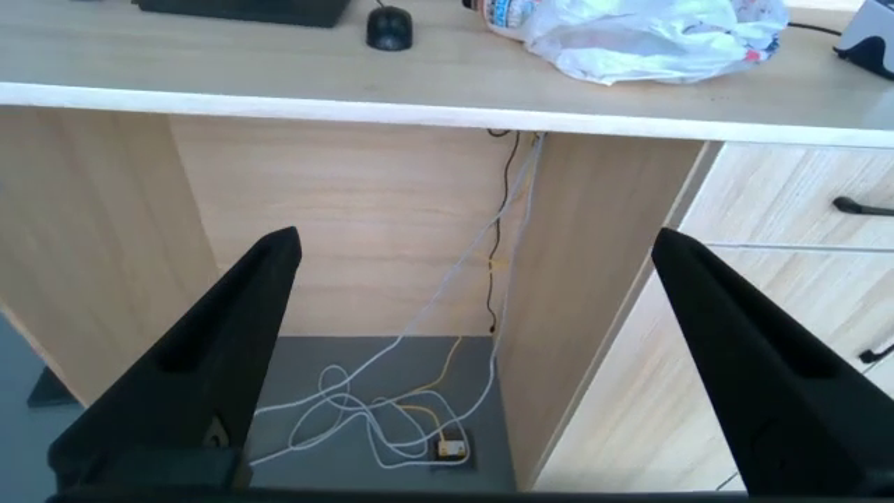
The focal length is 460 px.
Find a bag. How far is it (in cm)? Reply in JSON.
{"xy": [612, 41], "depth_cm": 41.2}
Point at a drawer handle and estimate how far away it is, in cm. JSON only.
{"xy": [848, 207], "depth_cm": 47.6}
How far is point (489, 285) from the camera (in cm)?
119.4
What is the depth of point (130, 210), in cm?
73.9
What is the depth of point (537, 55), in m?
0.49
